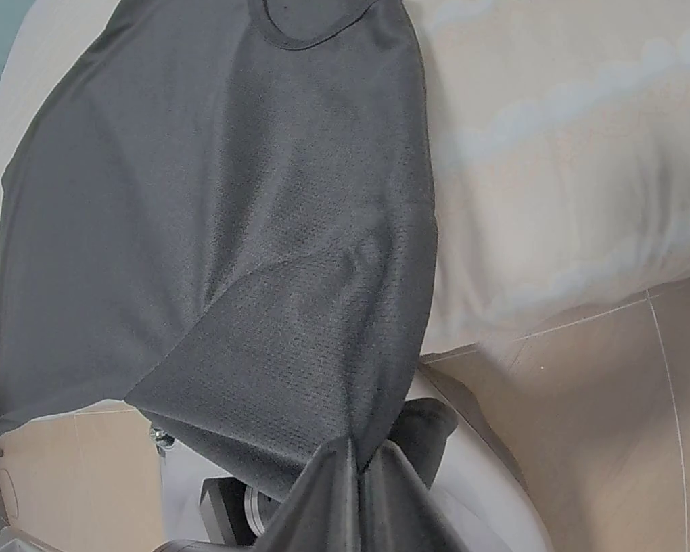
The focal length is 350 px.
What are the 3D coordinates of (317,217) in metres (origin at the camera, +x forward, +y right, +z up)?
(0.158, -0.012, 0.026)

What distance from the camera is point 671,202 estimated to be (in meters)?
0.115

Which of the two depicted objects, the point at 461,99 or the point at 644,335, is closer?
the point at 461,99

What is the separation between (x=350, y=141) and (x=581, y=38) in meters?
0.125

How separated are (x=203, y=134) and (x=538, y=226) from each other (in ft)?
0.671

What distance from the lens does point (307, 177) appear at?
166 millimetres

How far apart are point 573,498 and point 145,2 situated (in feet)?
2.750

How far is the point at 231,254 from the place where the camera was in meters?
0.183

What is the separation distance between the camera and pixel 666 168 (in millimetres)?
113

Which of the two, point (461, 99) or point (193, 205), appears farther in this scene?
point (193, 205)

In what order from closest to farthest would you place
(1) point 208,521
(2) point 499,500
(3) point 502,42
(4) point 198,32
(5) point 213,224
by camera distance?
(3) point 502,42
(5) point 213,224
(4) point 198,32
(2) point 499,500
(1) point 208,521

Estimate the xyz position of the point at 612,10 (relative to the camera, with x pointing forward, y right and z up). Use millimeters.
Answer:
(118, 132, 130)

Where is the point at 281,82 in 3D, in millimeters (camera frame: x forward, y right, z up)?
(185, -37, 111)

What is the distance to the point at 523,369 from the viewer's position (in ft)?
1.612

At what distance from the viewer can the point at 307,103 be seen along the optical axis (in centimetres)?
17.6

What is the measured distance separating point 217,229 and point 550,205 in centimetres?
16.6

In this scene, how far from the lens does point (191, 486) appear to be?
42.9 cm

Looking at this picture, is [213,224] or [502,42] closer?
[502,42]

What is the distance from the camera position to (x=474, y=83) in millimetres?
145

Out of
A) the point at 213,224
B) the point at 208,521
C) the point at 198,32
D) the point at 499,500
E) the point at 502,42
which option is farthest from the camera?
the point at 208,521

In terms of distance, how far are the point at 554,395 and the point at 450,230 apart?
1.509 feet

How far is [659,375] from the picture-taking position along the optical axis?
40.1 centimetres

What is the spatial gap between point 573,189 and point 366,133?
95mm
